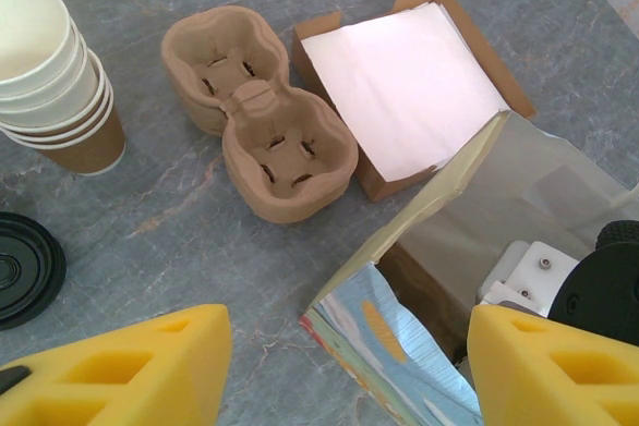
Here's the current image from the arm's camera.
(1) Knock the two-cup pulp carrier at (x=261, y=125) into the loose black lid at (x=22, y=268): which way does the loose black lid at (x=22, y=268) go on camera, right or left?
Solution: left
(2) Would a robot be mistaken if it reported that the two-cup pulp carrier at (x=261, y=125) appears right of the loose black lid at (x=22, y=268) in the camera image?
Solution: no
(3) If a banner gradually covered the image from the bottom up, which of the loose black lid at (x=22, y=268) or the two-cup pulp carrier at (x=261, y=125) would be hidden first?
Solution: the loose black lid
